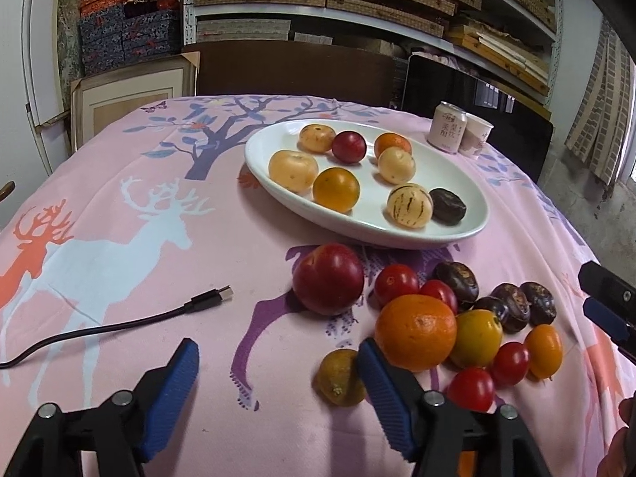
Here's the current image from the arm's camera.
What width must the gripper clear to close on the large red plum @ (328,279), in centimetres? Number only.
4.1
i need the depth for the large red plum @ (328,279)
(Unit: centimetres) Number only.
14.5
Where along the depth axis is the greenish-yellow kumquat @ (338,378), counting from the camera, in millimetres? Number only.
120
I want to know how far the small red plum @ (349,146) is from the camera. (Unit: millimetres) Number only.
274
